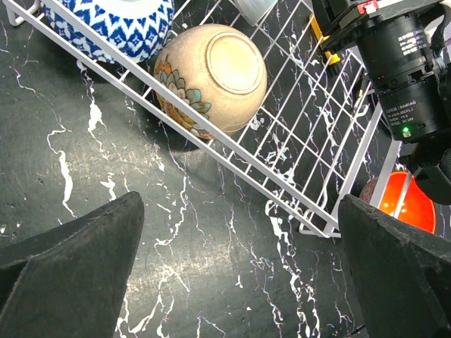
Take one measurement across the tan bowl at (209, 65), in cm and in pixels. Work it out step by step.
True size: about 9.9 cm
Opposite edges: (175, 38), (261, 104)
Size in pixels = sqrt((261 - 175)^2 + (104 - 38)^2) = 108 px
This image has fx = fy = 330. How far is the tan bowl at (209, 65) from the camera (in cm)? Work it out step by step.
Depth = focal length * true size / size in pixels = 330 * 9.9 / 108 = 30.2 cm
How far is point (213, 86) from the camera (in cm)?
28.3
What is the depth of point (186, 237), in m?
0.36
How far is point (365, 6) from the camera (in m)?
0.26
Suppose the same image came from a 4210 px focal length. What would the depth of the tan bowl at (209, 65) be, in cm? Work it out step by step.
Depth = focal length * true size / size in pixels = 4210 * 9.9 / 108 = 385.9 cm
